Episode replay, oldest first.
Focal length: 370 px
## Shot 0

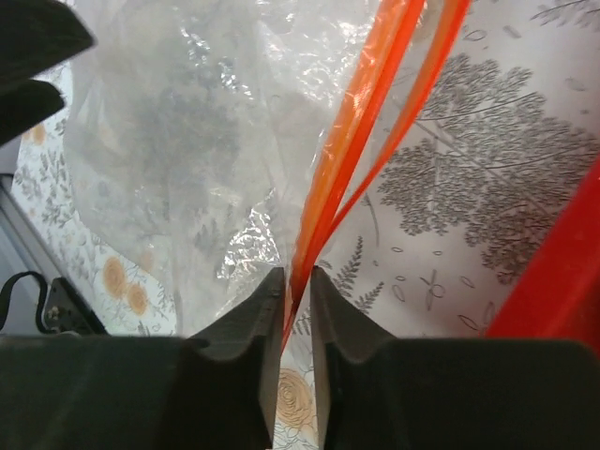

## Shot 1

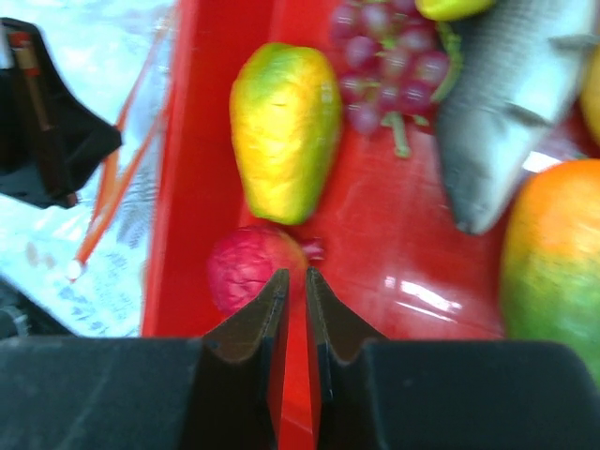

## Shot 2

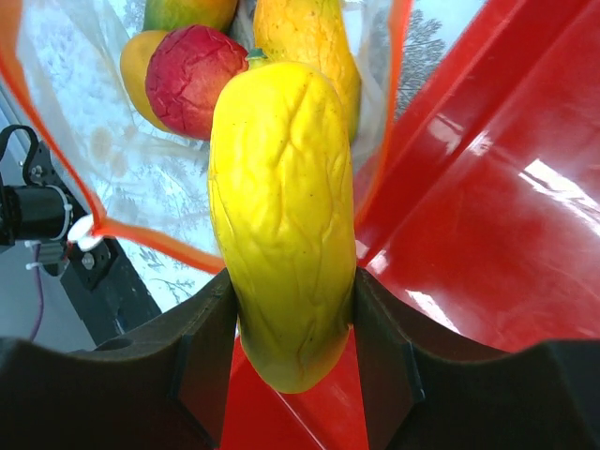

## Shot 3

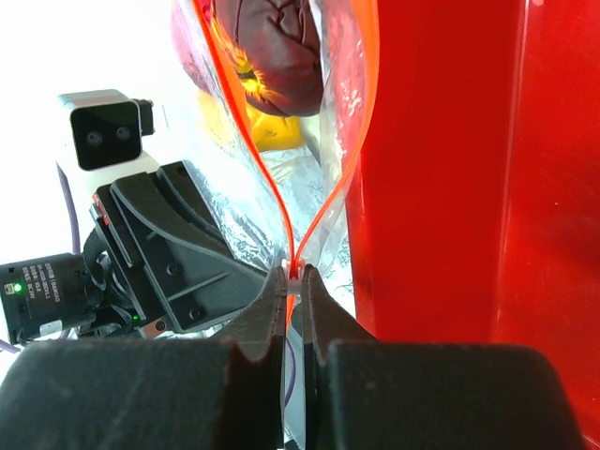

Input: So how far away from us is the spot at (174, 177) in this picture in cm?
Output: 22.7 cm
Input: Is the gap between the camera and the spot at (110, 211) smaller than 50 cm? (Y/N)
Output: Y
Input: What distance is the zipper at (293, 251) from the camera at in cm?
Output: 14.2 cm
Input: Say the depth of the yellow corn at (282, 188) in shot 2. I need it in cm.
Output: 10.3 cm
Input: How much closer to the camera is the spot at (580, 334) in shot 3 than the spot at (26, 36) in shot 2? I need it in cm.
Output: 32.3 cm
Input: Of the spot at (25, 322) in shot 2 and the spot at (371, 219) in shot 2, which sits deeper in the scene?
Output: The spot at (25, 322) in shot 2
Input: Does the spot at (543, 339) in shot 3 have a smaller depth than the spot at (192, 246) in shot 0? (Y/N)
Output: Y
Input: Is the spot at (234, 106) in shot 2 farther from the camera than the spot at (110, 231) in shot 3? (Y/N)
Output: N
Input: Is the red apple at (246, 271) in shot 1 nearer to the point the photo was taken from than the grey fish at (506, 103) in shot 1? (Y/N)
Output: N
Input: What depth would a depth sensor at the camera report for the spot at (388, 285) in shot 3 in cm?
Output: 15.8 cm
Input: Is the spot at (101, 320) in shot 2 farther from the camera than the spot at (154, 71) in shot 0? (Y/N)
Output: Y
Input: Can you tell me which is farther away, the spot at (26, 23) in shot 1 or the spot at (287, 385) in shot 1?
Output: The spot at (287, 385) in shot 1
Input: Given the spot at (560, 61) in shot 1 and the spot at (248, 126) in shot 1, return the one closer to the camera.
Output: The spot at (560, 61) in shot 1
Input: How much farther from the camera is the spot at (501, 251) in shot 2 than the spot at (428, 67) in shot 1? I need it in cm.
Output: 2.9 cm
